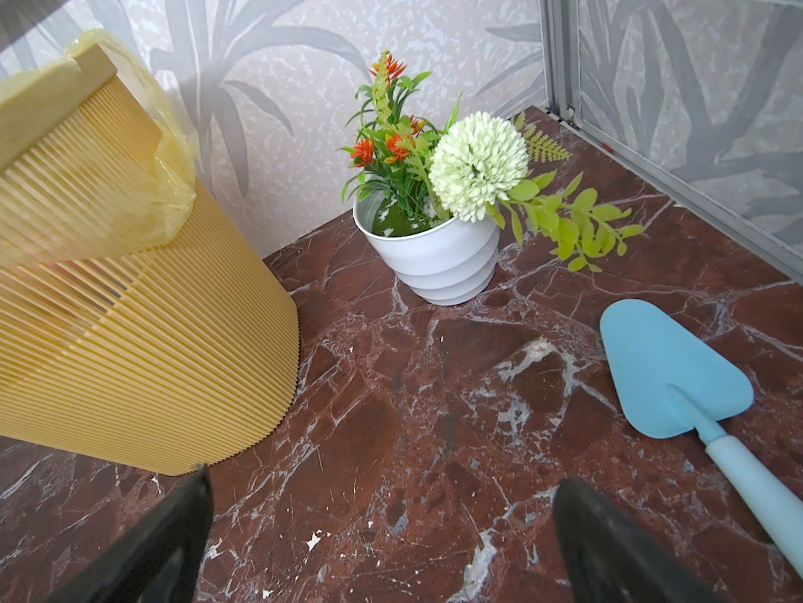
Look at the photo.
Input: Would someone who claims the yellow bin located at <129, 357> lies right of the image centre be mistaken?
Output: Yes.
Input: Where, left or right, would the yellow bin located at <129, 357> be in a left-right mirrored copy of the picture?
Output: Right.
